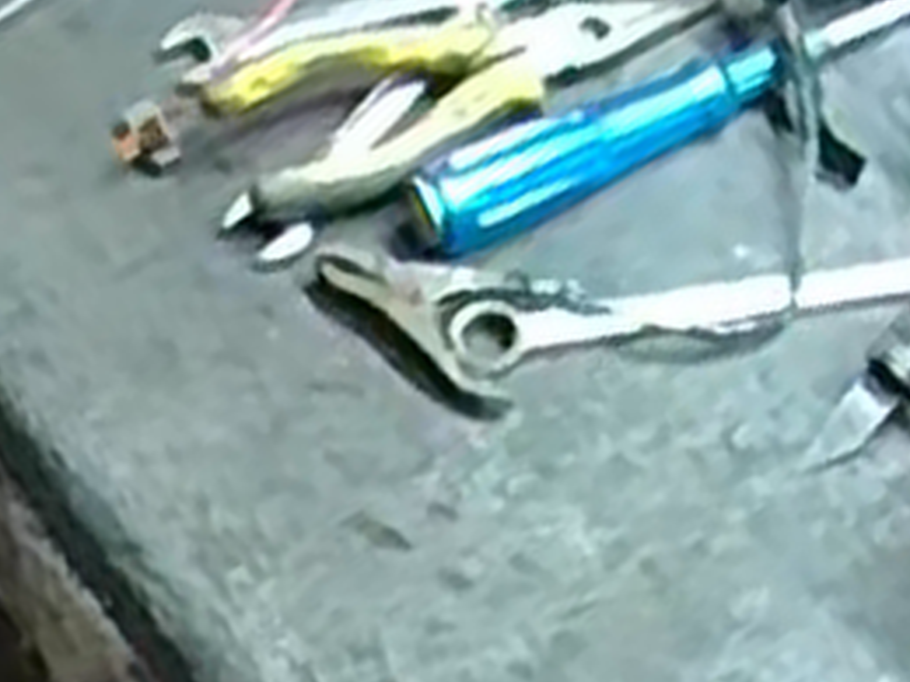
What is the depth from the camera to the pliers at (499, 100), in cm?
67.0
